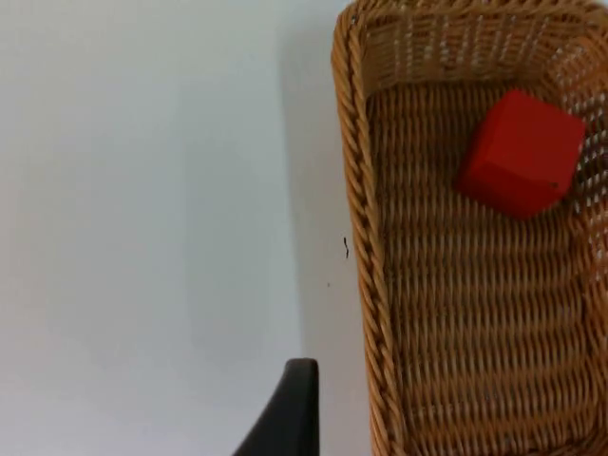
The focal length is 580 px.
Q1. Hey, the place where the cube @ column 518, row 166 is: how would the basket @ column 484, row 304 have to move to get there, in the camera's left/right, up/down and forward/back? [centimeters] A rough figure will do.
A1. Right: 1cm, up: 8cm, back: 4cm

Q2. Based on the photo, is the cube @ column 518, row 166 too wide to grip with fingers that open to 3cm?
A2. Yes

